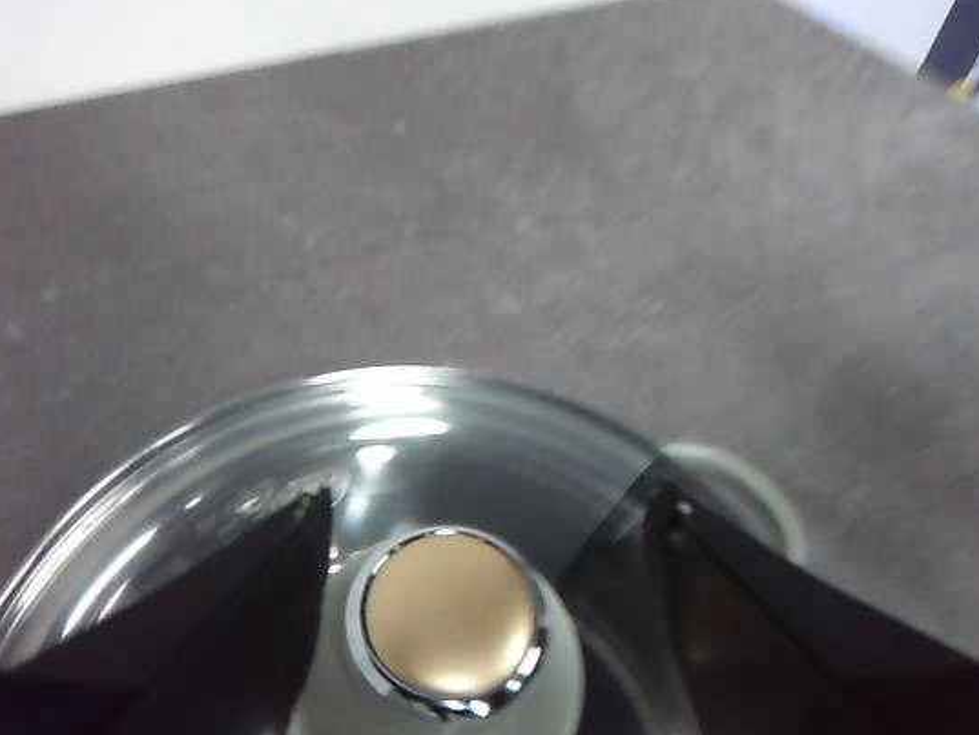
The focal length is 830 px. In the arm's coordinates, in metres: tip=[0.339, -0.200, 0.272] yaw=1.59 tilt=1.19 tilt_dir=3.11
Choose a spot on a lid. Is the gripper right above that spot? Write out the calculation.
Lid: at (225, 489)
Where the gripper would land: (456, 695)
Gap right in the image ≈ -0.074 m
Gap up in the image ≈ 0.090 m
Image right, in the arm's axes = (cos(yaw), sin(yaw)) = (cos(1.59), sin(1.59)) = (-0.019, 1.000)
Image up, in the arm's axes = (-sin(yaw), cos(yaw)) = (-1.000, -0.019)
Move = gap right × image right + gap up × image up = -0.074 × (-0.019, 1.000) + 0.090 × (-1.000, -0.019) = (-0.089, -0.076) m
Target = tip + move = (0.339, -0.200) + (-0.089, -0.076) = (0.250, -0.276) m
Length of the move = √((-0.089)² + (-0.076)²) = 0.117 m
Lined up (within 0.02 m)? 0.117 ≥ 0.02, so no
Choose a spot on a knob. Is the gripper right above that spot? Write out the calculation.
Knob: at (451, 622)
Where the gripper would land: (456, 695)
Gap right in the image ≈ -0.002 m
Gap up in the image ≈ 0.016 m
Image right, in the arm's axes = (cos(yaw), sin(yaw)) = (cos(1.59), sin(1.59)) = (-0.019, 1.000)
Image up, in the arm's axes = (-sin(yaw), cos(yaw)) = (-1.000, -0.019)
Move = gap right × image right + gap up × image up = -0.002 × (-0.019, 1.000) + 0.016 × (-1.000, -0.019) = (-0.016, -0.002) m
Target = tip + move = (0.339, -0.200) + (-0.016, -0.002) = (0.323, -0.202) m
Length of the move = √((-0.016)² + (-0.002)²) = 0.016 m
Lined up (within 0.02 m)? 0.016 < 0.02, so yes
